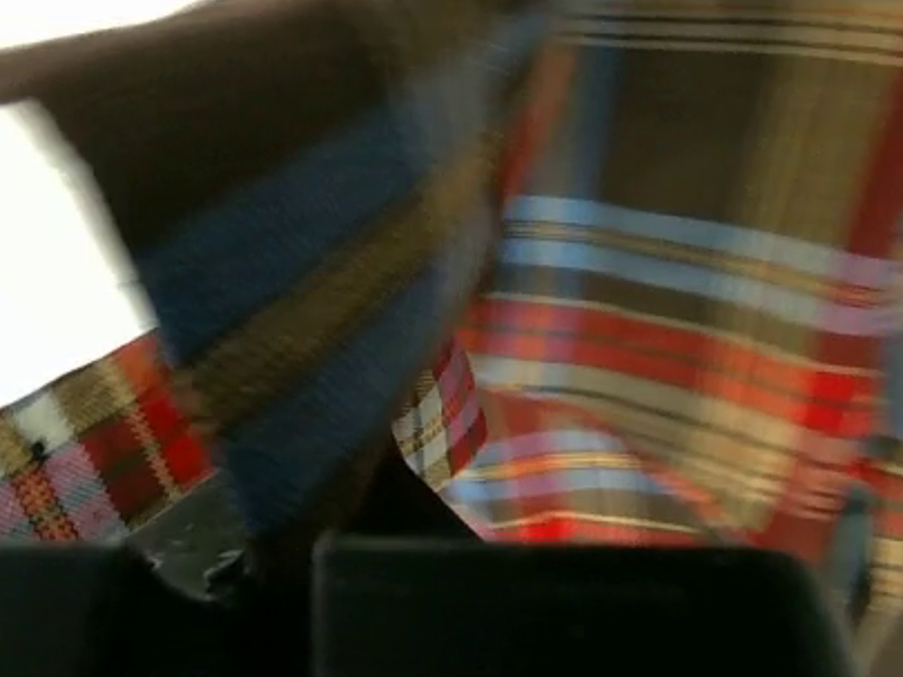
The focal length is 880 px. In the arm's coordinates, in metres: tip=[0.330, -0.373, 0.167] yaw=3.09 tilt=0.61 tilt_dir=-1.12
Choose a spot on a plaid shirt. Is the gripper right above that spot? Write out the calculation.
Plaid shirt: at (768, 312)
Going straight down, the gripper lands at: (503, 211)
Offset right in the picture ≈ 0.078 m
Offset up in the picture ≈ -0.012 m
Picture right, in the arm's axes = (cos(yaw), sin(yaw)) = (cos(3.09), sin(3.09)) = (-0.999, 0.052)
Picture up, in the arm's axes = (-sin(yaw), cos(yaw)) = (-0.052, -0.999)
Move = offset right × picture right + offset up × picture up = 0.078 × (-0.999, 0.052) + (-0.012) × (-0.052, -0.999) = (-0.077, 0.016) m
Goal = tip + move = (0.330, -0.373) + (-0.077, 0.016) = (0.253, -0.357) m
Distance to move = √((-0.077)² + 0.016²) = 0.079 m
Lined up (within 0.02 m)? 0.079 ≥ 0.02, so no
